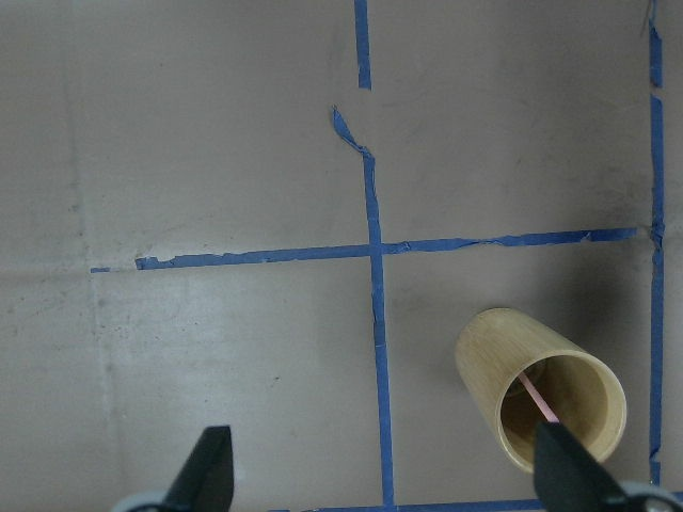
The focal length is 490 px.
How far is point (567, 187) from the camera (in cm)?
41.1
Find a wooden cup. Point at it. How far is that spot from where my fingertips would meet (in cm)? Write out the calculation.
Where the fingertips would meet: at (381, 438), depth ≈ 16.0 cm
Wooden cup: at (504, 344), depth ≈ 34.2 cm
Forward = object depth - fingertip depth = 34.2 - 16.0 = 18.2 cm
Right of the fingertips ≈ 9.8 cm
Down from the fingertips ≈ 0.3 cm
Straight-line distance = √(forward² + right² + down²) = √(18.2² + 9.8² + 0.3²) = 20.7 cm
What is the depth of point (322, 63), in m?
0.406
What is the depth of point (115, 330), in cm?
43.6
